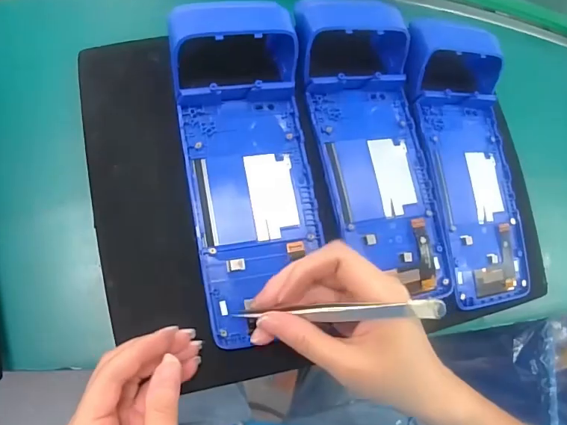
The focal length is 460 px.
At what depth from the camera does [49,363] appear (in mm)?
248

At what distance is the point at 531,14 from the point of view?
45.8 centimetres

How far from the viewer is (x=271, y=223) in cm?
29.4

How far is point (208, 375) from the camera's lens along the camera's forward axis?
0.282 m

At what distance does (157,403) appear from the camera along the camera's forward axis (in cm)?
20.7

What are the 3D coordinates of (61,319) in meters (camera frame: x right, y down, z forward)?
(-0.136, 0.064, 0.254)

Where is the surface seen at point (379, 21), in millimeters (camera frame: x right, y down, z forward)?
(71, -139, 308)

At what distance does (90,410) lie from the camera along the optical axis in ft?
0.641

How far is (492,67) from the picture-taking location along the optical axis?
1.140 ft

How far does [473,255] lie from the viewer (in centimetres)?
32.7

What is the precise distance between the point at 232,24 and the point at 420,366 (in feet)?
0.766

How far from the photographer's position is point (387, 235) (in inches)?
12.30

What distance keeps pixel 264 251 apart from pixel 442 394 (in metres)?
0.139

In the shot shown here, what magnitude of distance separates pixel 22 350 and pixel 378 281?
0.724 feet

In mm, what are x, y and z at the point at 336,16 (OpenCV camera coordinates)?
(39, -137, 301)
